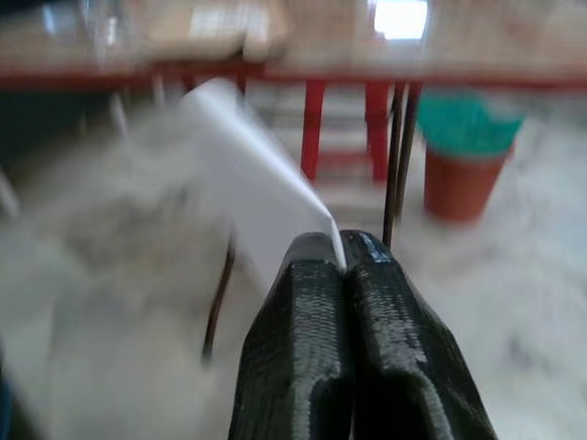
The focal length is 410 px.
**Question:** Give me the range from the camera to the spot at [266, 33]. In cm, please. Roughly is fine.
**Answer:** around 47 centimetres

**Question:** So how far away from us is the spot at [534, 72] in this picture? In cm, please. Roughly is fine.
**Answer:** around 35 centimetres

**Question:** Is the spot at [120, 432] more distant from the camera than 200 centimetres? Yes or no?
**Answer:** no

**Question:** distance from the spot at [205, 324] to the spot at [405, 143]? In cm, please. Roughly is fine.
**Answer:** around 64 centimetres

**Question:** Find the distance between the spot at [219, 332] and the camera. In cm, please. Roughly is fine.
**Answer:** around 100 centimetres

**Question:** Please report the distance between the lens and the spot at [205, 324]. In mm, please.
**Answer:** around 1025 millimetres

